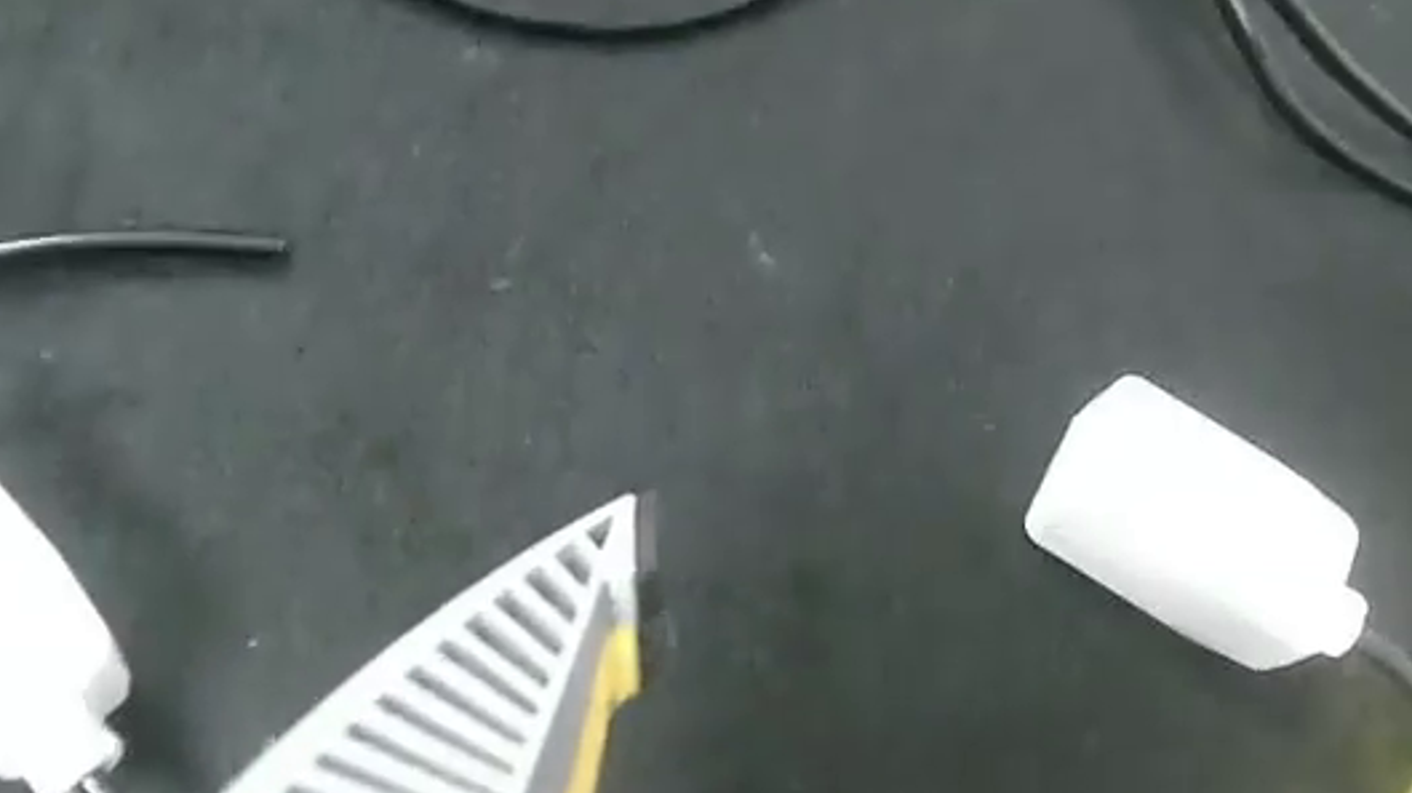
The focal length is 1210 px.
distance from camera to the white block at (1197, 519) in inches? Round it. 8 inches
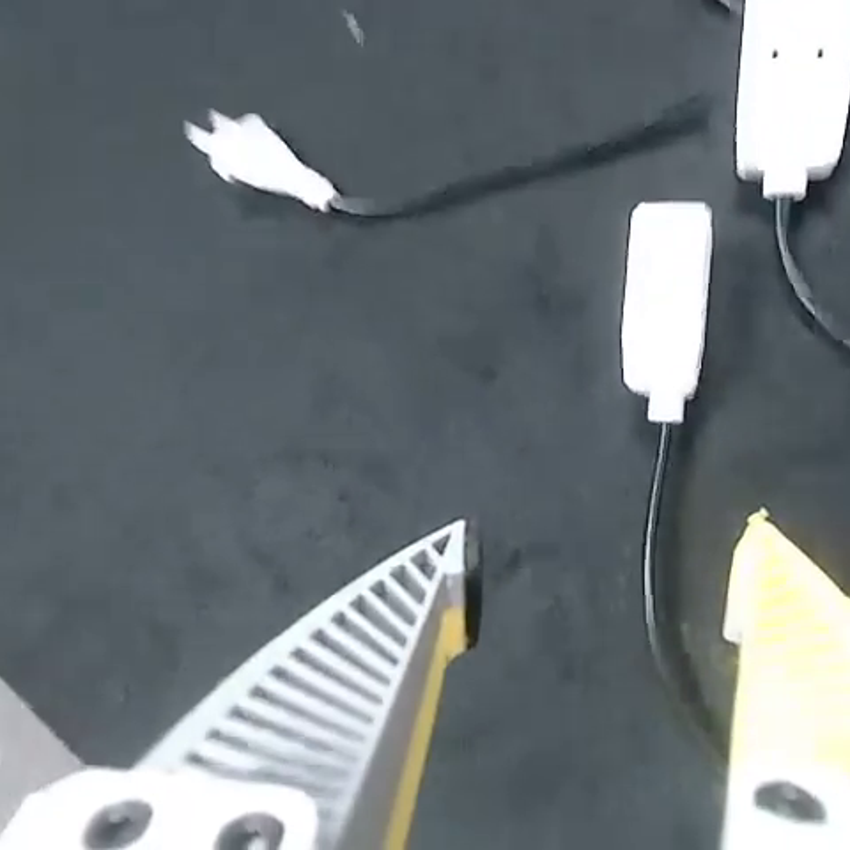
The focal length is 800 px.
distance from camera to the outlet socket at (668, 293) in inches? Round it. 8 inches
